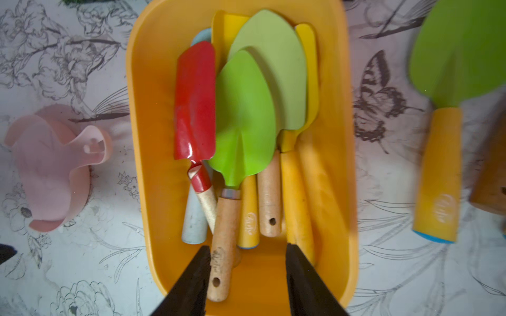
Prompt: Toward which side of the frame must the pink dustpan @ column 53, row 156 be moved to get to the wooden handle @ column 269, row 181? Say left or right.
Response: Right.

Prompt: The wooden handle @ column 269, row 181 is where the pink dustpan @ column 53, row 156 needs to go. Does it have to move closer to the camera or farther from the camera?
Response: Closer.

